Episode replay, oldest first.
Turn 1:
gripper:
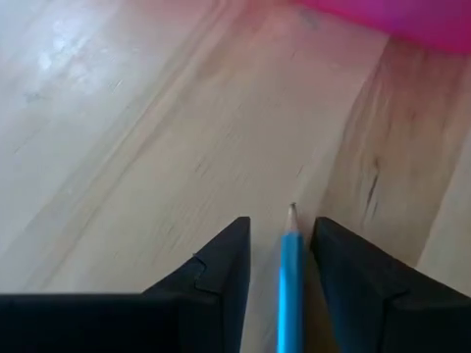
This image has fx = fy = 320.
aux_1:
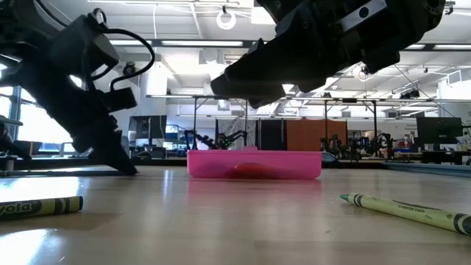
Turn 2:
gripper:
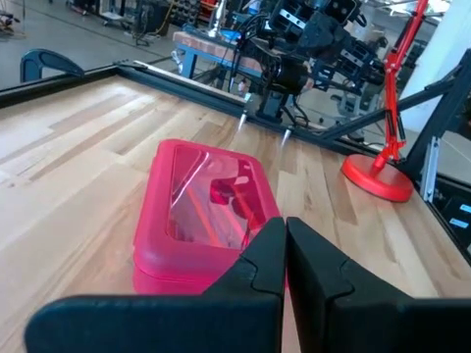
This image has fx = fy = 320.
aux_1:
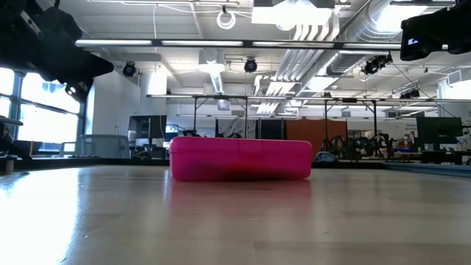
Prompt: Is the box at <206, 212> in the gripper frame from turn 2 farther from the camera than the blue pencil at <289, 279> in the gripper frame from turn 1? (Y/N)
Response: Y

